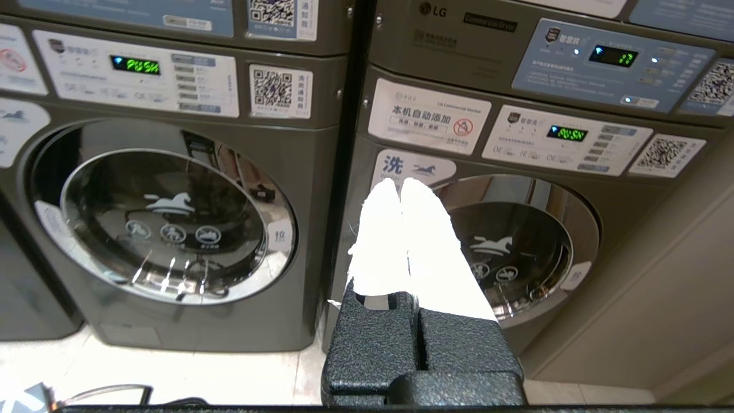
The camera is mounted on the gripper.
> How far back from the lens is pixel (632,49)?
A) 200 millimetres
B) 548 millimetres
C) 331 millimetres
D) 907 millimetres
B
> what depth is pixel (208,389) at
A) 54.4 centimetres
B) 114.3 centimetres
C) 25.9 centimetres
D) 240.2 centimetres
B
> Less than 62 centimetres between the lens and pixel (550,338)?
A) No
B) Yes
A
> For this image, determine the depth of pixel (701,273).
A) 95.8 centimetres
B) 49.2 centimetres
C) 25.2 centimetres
A
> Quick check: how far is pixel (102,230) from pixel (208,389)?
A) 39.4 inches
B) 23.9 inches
B
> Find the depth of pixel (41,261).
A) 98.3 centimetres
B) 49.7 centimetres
A
